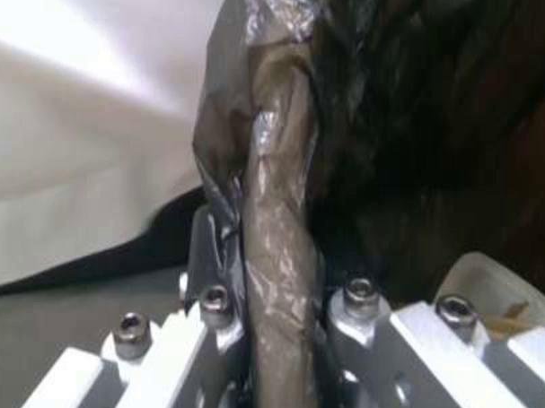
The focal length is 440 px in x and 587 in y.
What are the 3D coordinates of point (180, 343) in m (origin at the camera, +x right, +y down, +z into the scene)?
(-0.018, 0.021, 0.086)

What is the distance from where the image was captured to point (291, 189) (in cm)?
10.7

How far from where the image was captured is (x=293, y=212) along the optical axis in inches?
4.16

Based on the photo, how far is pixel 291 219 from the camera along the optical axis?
105mm

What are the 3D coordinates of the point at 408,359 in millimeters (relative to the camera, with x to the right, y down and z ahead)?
(25, 22, 86)

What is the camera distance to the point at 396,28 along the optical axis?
134 mm

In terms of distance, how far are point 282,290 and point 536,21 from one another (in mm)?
134

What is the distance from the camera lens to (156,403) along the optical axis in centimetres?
7.4

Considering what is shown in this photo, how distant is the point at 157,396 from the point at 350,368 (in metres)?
0.05

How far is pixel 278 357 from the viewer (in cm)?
9.5

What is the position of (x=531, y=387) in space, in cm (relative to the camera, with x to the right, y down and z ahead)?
(4.5, 2.4, 8.2)

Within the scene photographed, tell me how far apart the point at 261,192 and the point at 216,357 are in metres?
0.03

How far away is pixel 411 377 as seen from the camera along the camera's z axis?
8.5 cm

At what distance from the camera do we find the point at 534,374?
83 millimetres

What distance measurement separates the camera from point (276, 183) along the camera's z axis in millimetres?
107

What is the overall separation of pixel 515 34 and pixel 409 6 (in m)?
0.06
